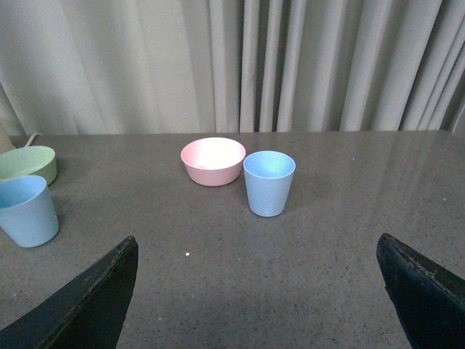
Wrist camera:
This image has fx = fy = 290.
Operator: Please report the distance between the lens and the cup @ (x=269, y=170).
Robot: Approximately 0.465 m.
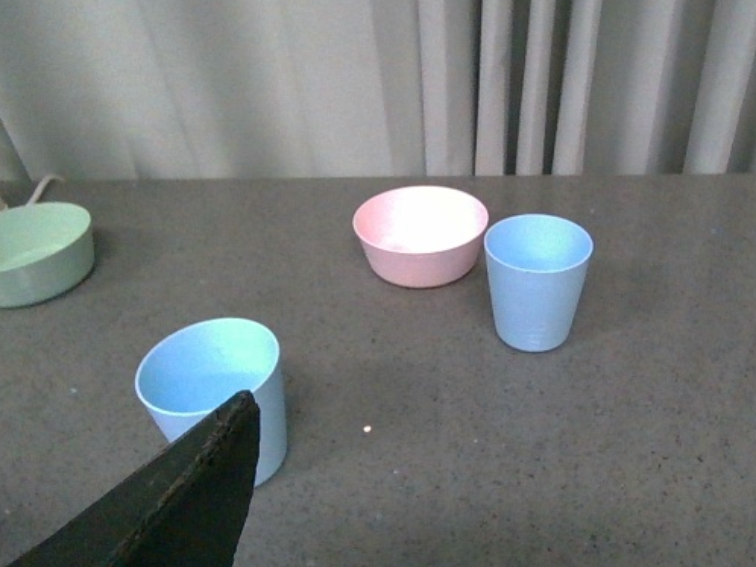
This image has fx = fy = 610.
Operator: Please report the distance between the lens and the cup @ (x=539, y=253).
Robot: Approximately 0.465 m.
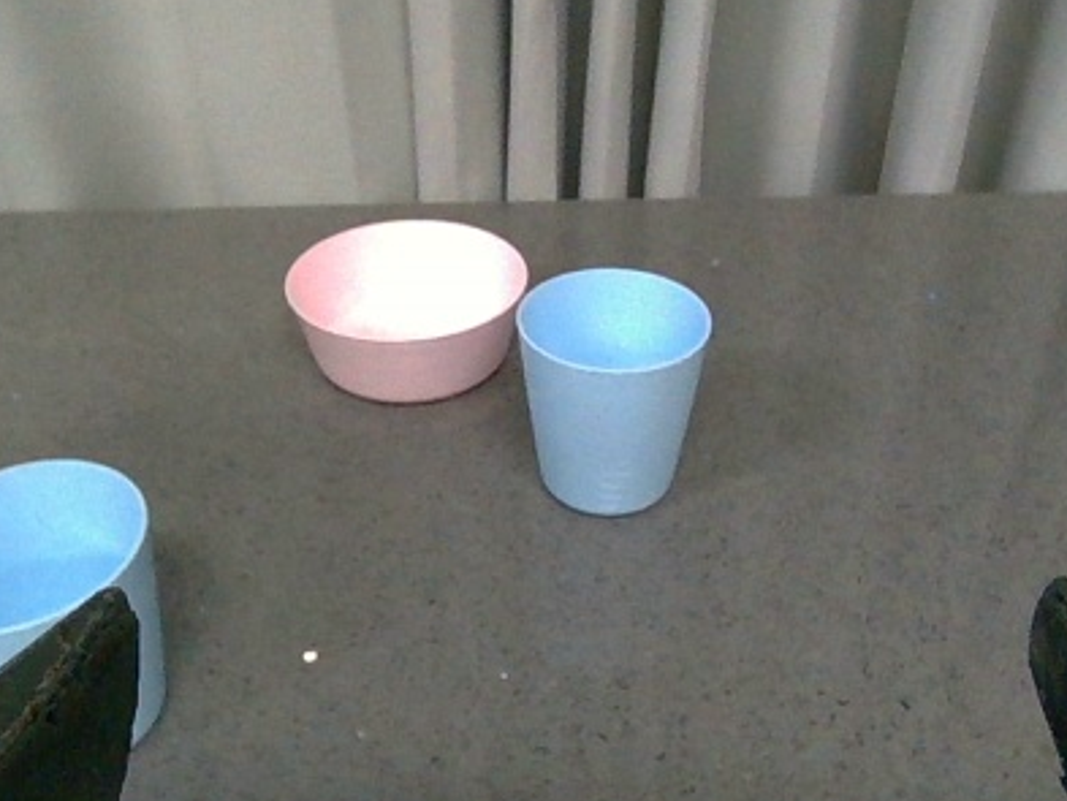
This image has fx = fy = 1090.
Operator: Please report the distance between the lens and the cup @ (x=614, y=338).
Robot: Approximately 0.466 m.
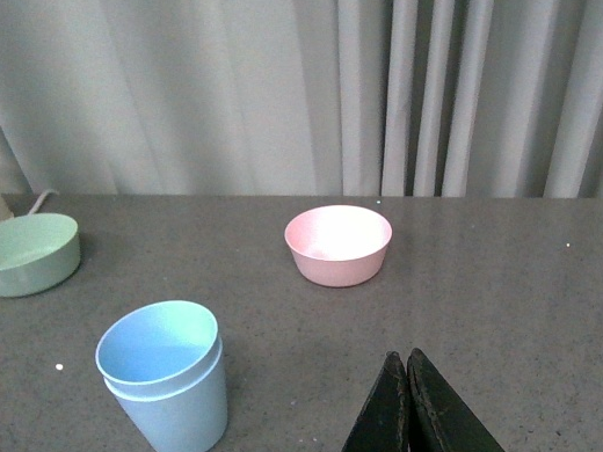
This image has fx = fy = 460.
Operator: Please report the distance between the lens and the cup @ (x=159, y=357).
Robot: Approximately 0.341 m.
